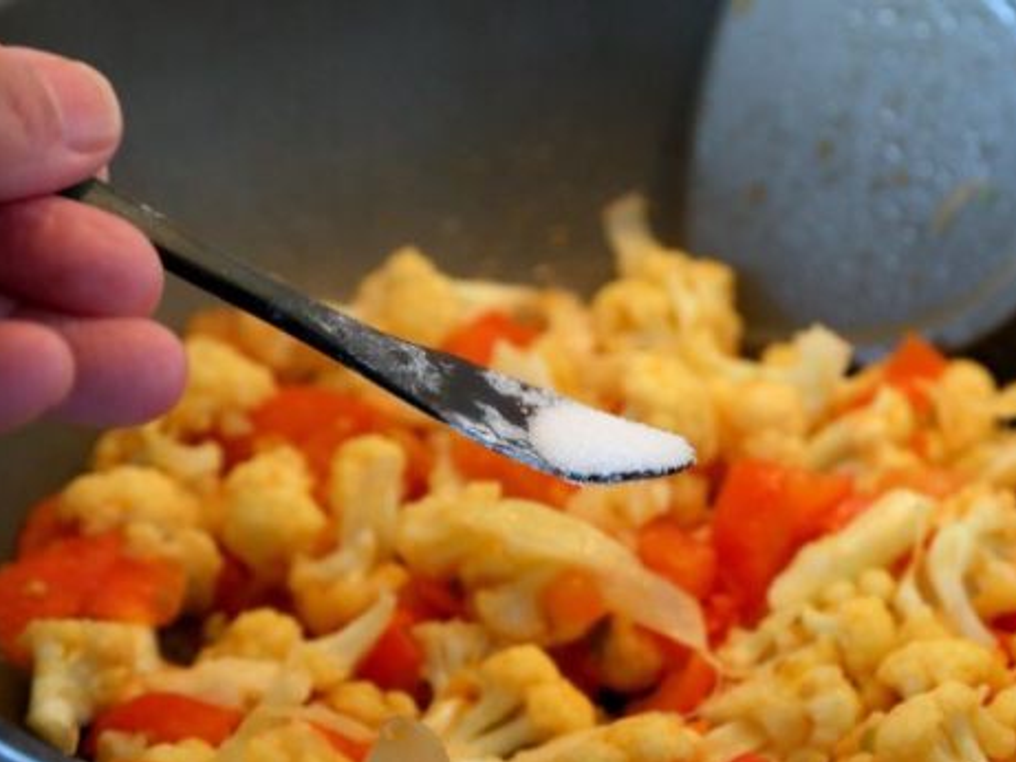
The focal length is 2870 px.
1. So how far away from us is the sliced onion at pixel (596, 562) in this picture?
approx. 50.7 cm
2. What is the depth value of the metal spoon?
approx. 42.8 cm
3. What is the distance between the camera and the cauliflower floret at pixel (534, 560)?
approx. 50.5 cm
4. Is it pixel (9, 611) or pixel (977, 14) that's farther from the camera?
pixel (977, 14)
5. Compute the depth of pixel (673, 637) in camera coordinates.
approx. 50.9 cm
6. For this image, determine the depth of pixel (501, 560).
approx. 50.8 cm
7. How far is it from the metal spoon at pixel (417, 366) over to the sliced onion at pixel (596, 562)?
approx. 8.9 cm
